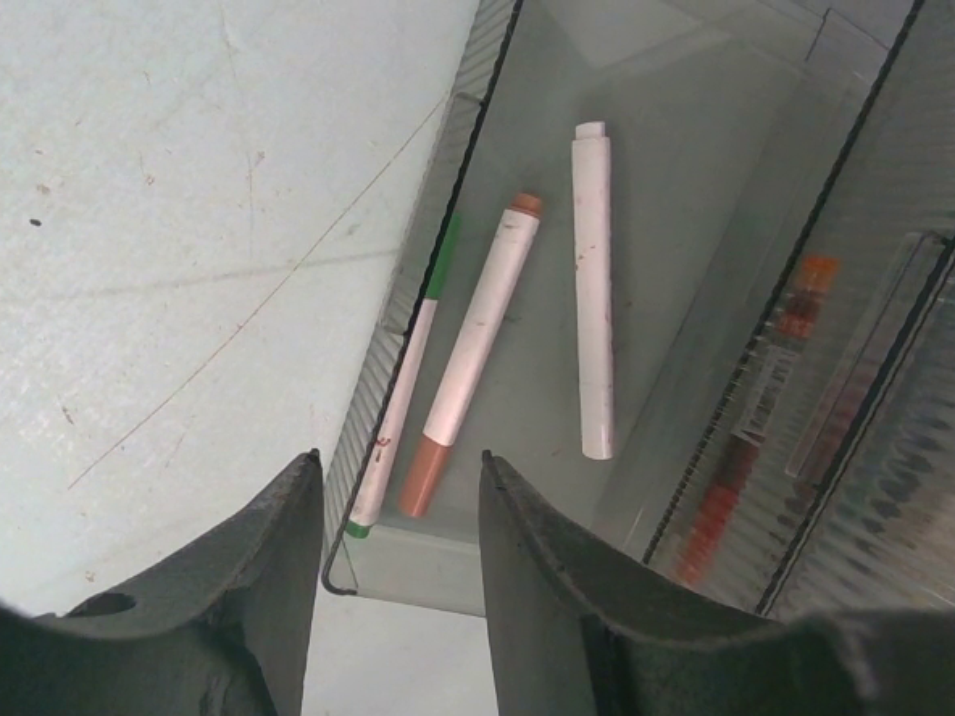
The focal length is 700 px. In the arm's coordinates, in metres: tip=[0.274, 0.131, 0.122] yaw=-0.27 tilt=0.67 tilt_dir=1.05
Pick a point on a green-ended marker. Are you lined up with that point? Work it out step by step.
Green-ended marker: at (365, 508)
Going straight down, the gripper lands at: (343, 361)
Gap right in the image ≈ 0.006 m
Gap up in the image ≈ -0.053 m
Image right, in the arm's axes = (cos(yaw), sin(yaw)) = (cos(-0.27), sin(-0.27)) = (0.964, -0.267)
Image up, in the arm's axes = (-sin(yaw), cos(yaw)) = (0.267, 0.964)
Move = gap right * image right + gap up * image up = 0.006 * (0.964, -0.267) + (-0.053) * (0.267, 0.964) = (-0.008, -0.053) m
New position = tip + move = (0.274, 0.131) + (-0.008, -0.053) = (0.266, 0.078) m
Distance to move = sqrt((-0.008)^2 + (-0.053)^2) = 0.054 m
Lined up (within 0.02 m)? 0.054 >= 0.02, so no
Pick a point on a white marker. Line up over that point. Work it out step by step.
White marker: at (589, 137)
Going straight down, the gripper lands at: (343, 361)
Gap right in the image ≈ 0.084 m
Gap up in the image ≈ 0.078 m
Image right, in the arm's axes = (cos(yaw), sin(yaw)) = (cos(-0.27), sin(-0.27)) = (0.964, -0.267)
Image up, in the arm's axes = (-sin(yaw), cos(yaw)) = (0.267, 0.964)
Move = gap right * image right + gap up * image up = 0.084 * (0.964, -0.267) + 0.078 * (0.267, 0.964) = (0.102, 0.053) m
New position = tip + move = (0.274, 0.131) + (0.102, 0.053) = (0.376, 0.184) m
Distance to move = sqrt(0.102^2 + 0.053^2) = 0.115 m
Lined up before moving (within 0.02 m)? 0.115 >= 0.02, so no
